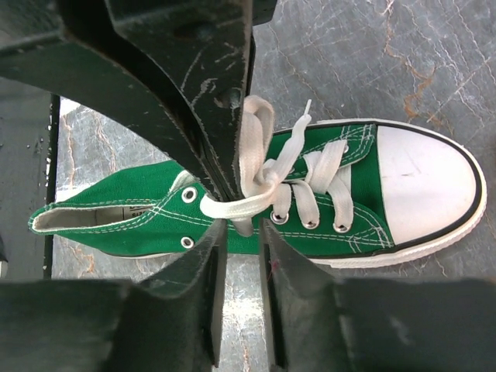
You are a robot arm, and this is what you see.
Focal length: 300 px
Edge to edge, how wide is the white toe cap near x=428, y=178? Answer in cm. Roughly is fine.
I'd estimate 5 centimetres.
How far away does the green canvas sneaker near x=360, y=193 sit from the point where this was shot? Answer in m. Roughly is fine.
Maybe 0.17 metres.
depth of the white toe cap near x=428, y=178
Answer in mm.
161 millimetres, roughly.
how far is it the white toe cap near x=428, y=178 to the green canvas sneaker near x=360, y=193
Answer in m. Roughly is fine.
0.04 metres or so.
